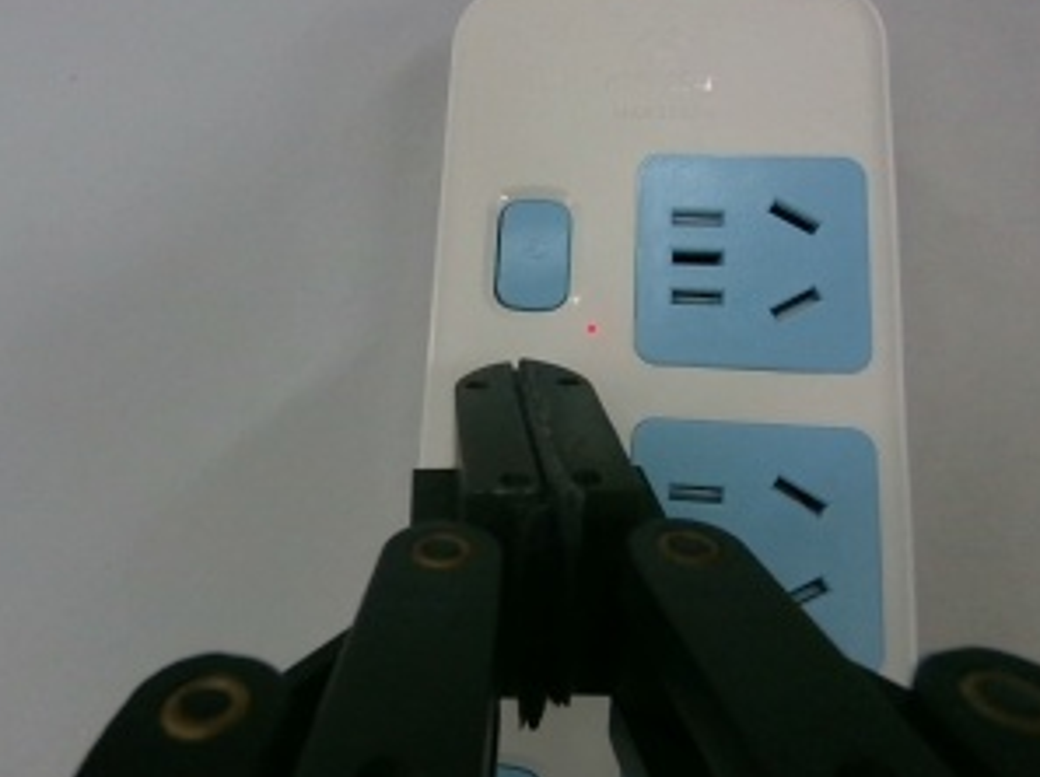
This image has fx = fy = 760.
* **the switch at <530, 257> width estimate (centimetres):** 1
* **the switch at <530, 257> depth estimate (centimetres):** 12
